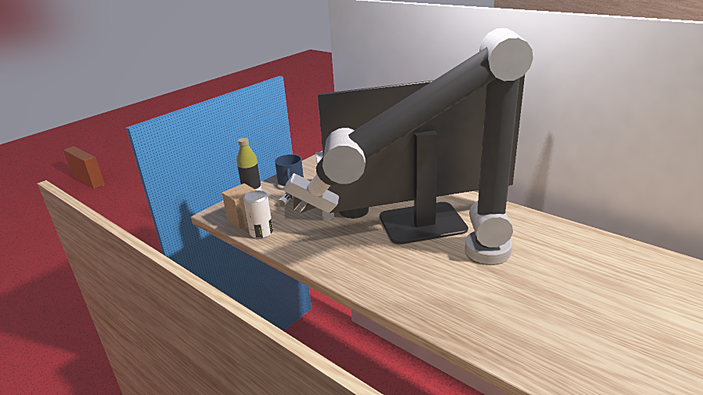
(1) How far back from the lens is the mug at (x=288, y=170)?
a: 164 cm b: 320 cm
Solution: a
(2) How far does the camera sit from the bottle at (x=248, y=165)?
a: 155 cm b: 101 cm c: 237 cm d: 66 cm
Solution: a
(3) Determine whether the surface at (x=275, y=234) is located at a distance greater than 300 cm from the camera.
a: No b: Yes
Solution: a
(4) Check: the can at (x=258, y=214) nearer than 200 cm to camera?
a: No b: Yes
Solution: b
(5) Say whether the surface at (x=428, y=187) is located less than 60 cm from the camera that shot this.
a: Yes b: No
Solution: b
